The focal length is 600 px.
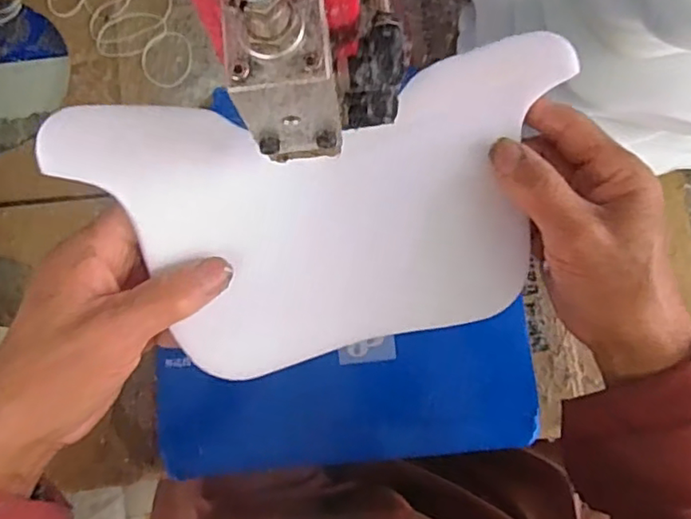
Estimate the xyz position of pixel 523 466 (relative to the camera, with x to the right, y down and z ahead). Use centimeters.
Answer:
(15.8, 18.4, 53.5)

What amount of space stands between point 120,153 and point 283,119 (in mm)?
91

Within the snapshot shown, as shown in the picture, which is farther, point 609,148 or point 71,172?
point 609,148

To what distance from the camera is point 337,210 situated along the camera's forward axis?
1.047 ft

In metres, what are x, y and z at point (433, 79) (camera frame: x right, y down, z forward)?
(0.045, -0.093, 0.311)

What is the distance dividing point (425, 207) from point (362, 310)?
6.4cm

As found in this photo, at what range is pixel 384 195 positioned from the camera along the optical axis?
1.053 feet

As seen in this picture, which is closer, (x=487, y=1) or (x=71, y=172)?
(x=71, y=172)

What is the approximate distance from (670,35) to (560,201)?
0.167 m

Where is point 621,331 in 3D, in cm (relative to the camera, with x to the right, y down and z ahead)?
(13.1, 3.4, 28.7)

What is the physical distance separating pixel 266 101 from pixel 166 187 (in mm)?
99

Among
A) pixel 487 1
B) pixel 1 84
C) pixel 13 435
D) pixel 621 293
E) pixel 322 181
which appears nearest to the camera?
pixel 13 435

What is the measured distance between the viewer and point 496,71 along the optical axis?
1.007ft

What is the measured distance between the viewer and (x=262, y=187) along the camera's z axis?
1.003 ft

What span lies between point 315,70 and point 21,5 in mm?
495

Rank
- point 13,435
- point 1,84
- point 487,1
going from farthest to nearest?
point 1,84 → point 487,1 → point 13,435

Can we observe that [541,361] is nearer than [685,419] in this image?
No

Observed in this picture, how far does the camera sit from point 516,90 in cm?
30.7

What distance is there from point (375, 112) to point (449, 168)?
7.2 cm

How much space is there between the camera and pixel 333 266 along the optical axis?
12.61 inches

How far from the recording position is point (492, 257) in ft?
1.041

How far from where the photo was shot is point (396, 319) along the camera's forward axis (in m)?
0.323

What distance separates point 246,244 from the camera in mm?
307
